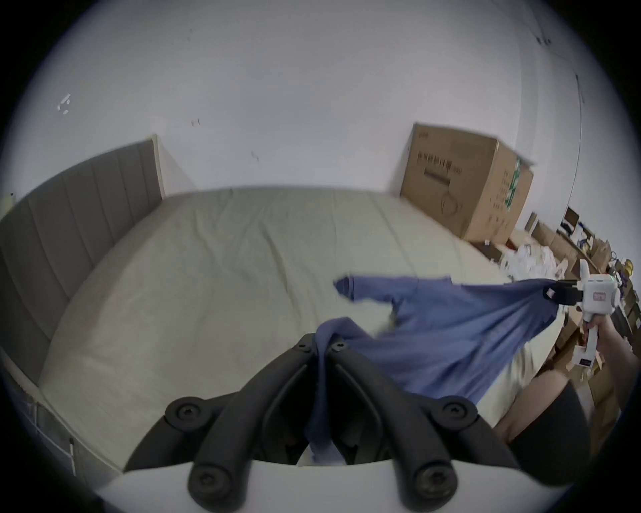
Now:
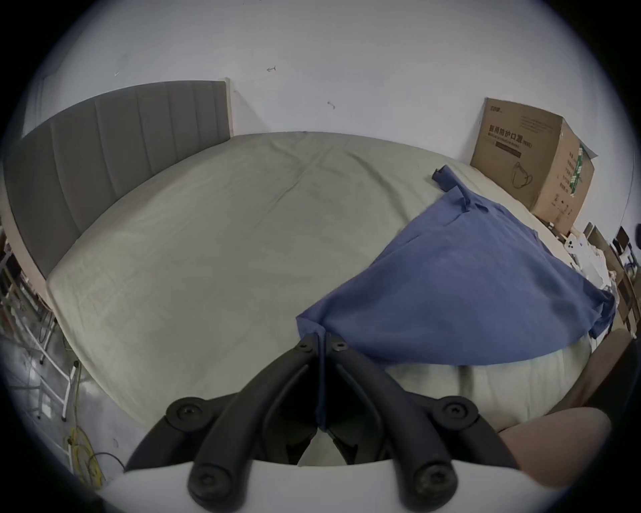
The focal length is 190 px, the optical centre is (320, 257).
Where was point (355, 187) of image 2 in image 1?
[262, 297]
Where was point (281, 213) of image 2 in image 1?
[201, 347]
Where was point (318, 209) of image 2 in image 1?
[229, 338]
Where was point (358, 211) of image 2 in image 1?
[261, 336]
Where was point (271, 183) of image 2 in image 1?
[191, 301]
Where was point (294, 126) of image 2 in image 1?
[222, 181]
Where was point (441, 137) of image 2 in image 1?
[368, 172]
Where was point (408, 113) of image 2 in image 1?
[333, 154]
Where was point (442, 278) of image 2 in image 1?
hidden
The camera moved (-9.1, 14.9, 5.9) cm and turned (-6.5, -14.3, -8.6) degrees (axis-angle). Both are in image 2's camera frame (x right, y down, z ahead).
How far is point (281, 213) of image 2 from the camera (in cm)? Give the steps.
Match in image 1: (201, 347)
Lens distortion: too large to triangulate
Estimated depth ≈ 24.6 cm
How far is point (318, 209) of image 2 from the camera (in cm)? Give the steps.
Match in image 1: (229, 338)
Lens distortion: too large to triangulate
Estimated depth ≈ 25.7 cm
